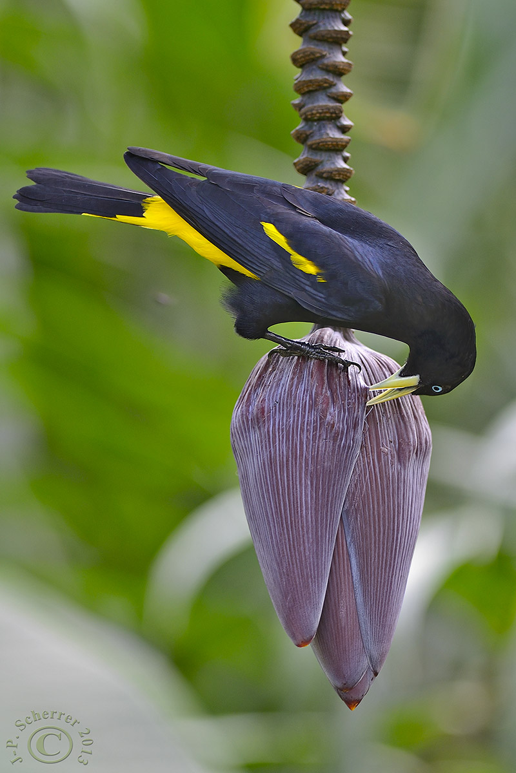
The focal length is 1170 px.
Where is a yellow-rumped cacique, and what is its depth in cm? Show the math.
Pixel: (287, 259)
Endpoints: (33, 169), (473, 345)
Apparent span = √((473 - 33)² + (345 - 169)²) = 474 px
Physical span ≈ 24.9 cm
Distance = focal length · physical span / apparent span = 1170 · 24.9 / 474 = 61.5 cm
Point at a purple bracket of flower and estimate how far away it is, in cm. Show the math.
Pixel: (333, 501)
Endpoints: (315, 331), (352, 708)
Apparent span = √((352 - 315)² + (708 - 331)²) = 379 px
Physical span ≈ 18.1 cm
Distance = focal length · physical span / apparent span = 1170 · 18.1 / 379 = 55.9 cm
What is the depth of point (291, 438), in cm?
55.3
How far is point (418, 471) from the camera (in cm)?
57.7
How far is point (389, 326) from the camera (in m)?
0.59
